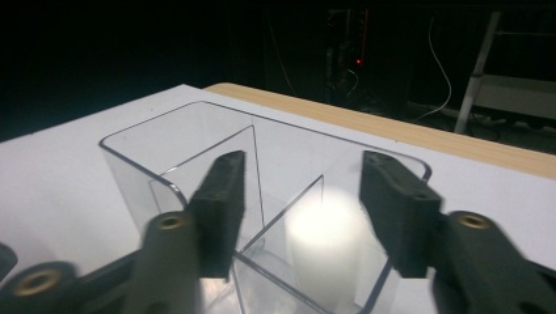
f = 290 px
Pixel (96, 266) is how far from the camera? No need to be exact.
The depth is 19 cm.

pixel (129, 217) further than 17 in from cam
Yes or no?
No

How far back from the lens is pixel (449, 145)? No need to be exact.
I'd say 33 cm.

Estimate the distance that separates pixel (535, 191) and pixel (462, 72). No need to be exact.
Looks like 162 cm.

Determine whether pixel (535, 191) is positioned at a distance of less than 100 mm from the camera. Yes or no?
No

